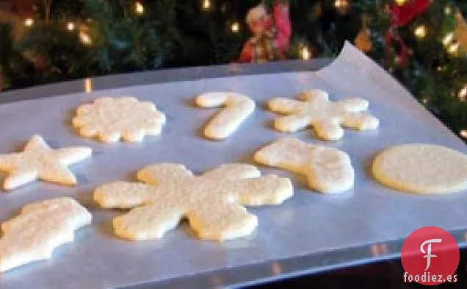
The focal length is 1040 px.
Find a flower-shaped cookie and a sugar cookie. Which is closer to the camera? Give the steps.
Flower-shaped cookie: at (118, 119), depth: about 78.5 cm
Sugar cookie: at (191, 200), depth: about 67.4 cm
Compare the depths: 67.4 < 78.5
Closer: sugar cookie
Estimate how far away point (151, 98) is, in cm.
83.3
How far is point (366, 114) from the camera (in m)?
0.804
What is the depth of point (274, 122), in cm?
79.1
